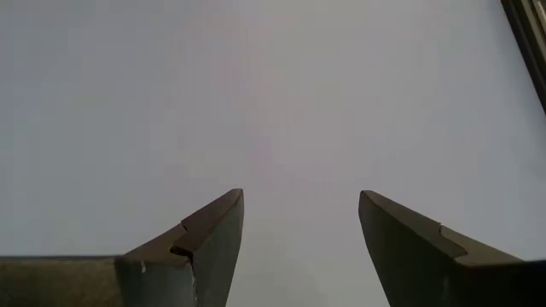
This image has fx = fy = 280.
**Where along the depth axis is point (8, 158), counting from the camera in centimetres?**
Approx. 24.7 cm

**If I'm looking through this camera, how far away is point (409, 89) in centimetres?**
Approx. 29.5 cm

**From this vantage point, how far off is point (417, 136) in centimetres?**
Approx. 28.8 cm

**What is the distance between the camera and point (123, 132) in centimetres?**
Approx. 25.9 cm

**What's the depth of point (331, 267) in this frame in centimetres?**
Approx. 26.1 cm

